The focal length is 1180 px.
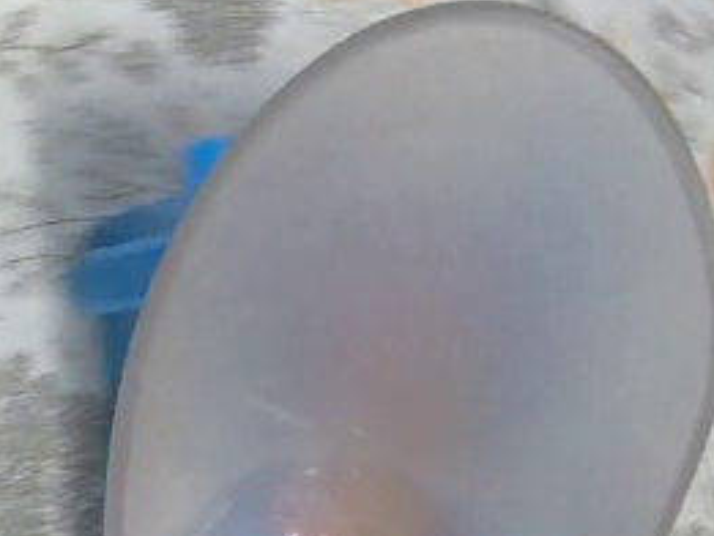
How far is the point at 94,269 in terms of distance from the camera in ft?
1.36

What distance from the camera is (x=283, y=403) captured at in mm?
166

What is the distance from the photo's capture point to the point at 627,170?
0.611 feet

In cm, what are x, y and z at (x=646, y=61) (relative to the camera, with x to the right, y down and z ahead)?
(13.6, -9.7, 62.8)

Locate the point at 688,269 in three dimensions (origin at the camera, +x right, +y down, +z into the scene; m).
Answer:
(0.049, 0.001, 0.194)

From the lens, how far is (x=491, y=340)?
0.18 meters

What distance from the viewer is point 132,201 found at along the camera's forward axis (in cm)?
45.8

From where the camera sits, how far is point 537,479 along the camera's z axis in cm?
18.8

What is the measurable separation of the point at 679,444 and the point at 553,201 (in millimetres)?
45

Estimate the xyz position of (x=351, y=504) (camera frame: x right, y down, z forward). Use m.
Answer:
(-0.001, 0.035, 0.176)

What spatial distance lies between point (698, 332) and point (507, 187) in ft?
0.14

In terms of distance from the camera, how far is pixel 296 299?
163 mm

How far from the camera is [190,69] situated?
1.567 ft

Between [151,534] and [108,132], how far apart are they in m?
0.32

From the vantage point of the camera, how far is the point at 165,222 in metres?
0.40
